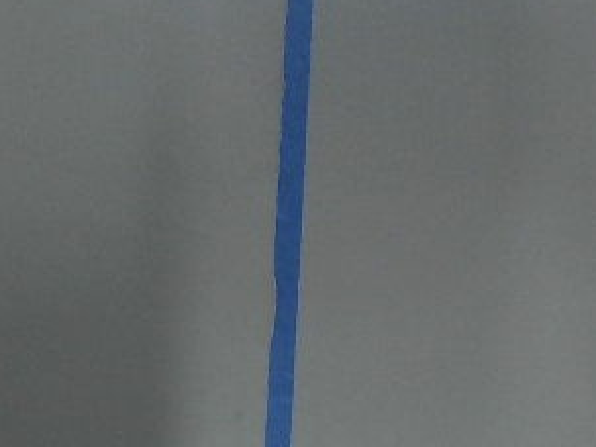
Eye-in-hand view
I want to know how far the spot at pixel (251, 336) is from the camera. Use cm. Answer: 33.8 centimeters
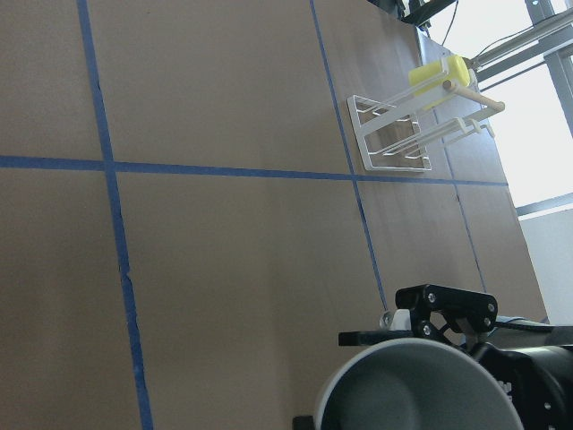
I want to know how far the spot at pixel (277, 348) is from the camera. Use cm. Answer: 47.2 centimeters
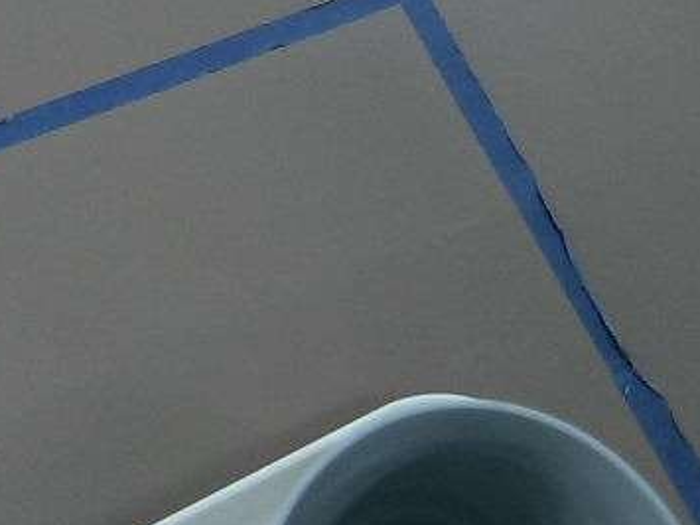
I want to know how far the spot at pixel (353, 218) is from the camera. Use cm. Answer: 26.7 centimeters
